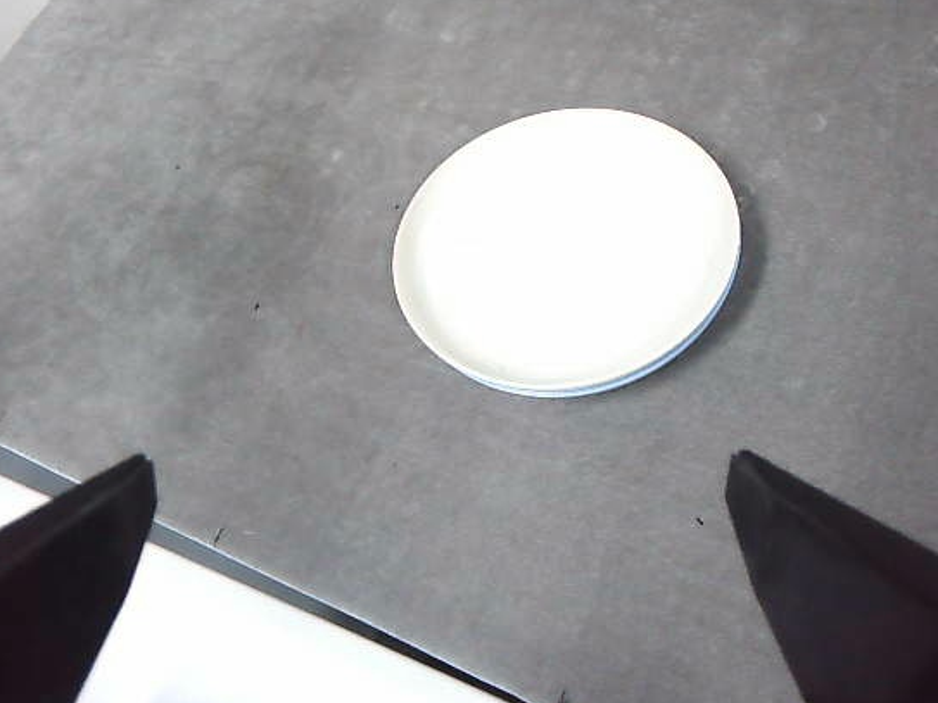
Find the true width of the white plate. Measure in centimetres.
Something like 21.0 centimetres.
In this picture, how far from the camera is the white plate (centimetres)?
The white plate sits about 48.4 centimetres away.
